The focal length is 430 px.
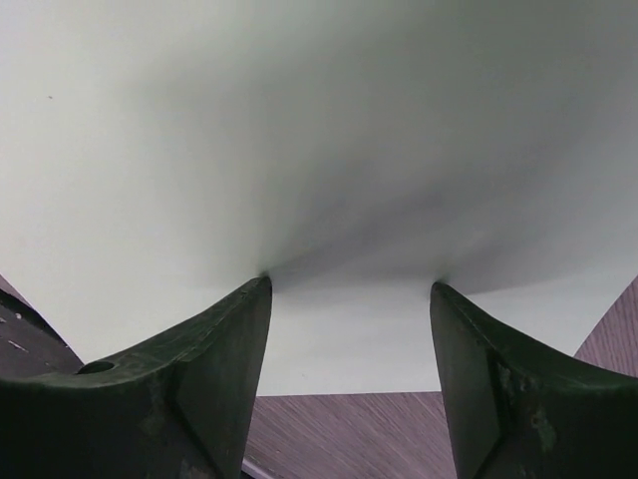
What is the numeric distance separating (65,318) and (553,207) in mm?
193

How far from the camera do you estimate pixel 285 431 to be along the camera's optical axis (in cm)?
24.3

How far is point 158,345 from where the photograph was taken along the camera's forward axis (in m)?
0.092

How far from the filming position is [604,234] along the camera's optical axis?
0.139 m

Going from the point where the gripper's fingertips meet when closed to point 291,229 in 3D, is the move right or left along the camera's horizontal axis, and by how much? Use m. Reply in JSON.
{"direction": "left", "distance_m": 0.019}

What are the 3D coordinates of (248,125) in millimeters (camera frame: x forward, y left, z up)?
(121, 19, 31)

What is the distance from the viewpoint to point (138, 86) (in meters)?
0.116

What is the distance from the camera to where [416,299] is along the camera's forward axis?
0.165 m

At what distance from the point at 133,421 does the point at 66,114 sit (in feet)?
0.313

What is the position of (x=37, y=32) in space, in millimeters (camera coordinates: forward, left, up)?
(110, 68, 50)

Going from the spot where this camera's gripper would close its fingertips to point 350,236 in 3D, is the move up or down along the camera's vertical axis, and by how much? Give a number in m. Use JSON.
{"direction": "up", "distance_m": 0.019}

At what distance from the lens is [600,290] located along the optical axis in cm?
15.6

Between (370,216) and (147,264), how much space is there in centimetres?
8.3

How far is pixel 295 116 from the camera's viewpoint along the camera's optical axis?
0.386ft

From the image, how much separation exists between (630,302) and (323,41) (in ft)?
0.506

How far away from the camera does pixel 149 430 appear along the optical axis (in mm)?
67

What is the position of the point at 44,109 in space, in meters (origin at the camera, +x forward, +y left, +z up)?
(0.123, 0.074, 0.035)

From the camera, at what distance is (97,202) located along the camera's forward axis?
0.143 meters

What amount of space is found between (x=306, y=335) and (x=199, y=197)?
77mm

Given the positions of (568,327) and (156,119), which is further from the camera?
(568,327)

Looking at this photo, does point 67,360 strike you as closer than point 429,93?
No

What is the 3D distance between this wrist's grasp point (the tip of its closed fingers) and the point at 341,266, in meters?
0.009

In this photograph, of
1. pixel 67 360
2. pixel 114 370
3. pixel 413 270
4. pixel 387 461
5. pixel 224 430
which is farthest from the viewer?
pixel 387 461

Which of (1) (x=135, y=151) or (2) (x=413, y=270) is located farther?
(2) (x=413, y=270)

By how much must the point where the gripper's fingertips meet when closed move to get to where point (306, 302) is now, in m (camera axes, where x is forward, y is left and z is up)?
(0.020, 0.015, -0.007)

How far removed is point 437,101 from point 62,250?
137 millimetres

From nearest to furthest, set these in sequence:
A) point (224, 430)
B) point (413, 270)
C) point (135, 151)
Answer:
point (224, 430) → point (135, 151) → point (413, 270)
